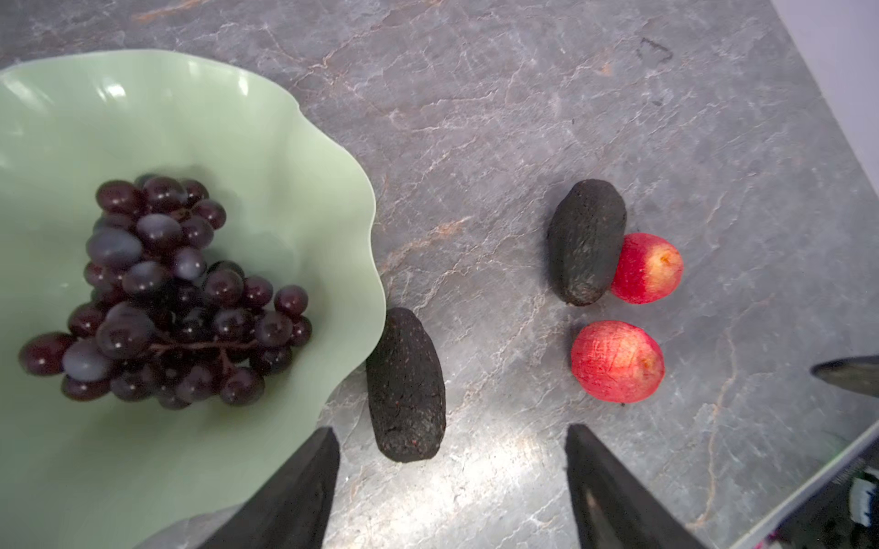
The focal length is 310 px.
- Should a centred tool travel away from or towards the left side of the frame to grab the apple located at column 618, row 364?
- Away from.
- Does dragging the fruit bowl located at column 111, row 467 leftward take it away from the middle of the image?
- Yes.
